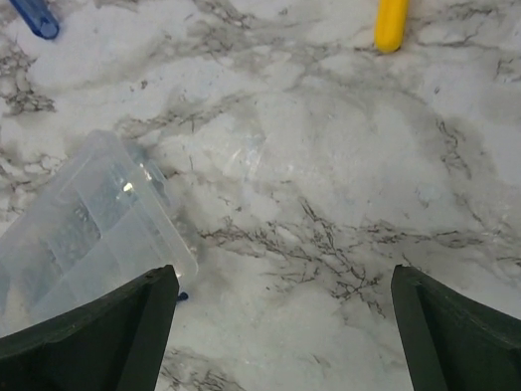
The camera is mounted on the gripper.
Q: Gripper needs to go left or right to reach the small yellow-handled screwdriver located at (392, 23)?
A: Right
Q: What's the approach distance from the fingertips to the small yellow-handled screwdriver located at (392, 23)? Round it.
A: 7 in
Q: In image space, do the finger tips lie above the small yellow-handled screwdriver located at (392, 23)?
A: No
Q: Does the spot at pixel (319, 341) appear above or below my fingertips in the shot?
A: Below
